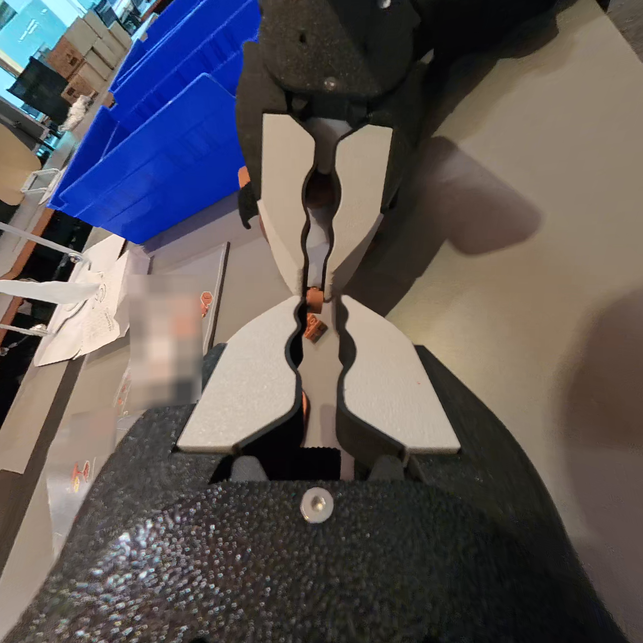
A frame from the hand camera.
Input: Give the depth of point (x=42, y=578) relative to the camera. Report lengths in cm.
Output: Looks like 24.2 cm.
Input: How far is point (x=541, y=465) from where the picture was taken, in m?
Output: Roughly 0.116 m.
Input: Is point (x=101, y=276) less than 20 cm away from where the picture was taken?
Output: No
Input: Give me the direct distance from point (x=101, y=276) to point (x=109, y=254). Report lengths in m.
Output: Around 0.088 m, point to point.
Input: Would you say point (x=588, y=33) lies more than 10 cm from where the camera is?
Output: Yes
